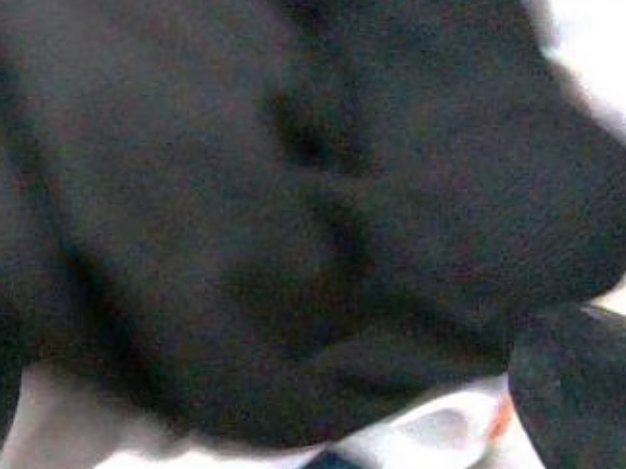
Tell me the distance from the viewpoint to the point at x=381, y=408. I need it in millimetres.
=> Estimated at 202 millimetres.
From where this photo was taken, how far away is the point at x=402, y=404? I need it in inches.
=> I'd estimate 8.1 inches.
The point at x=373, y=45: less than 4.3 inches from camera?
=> no
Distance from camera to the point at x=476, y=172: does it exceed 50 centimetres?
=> no
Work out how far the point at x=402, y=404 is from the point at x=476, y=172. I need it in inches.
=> About 2.5 inches.
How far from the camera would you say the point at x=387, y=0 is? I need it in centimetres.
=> That's 24.9 centimetres.
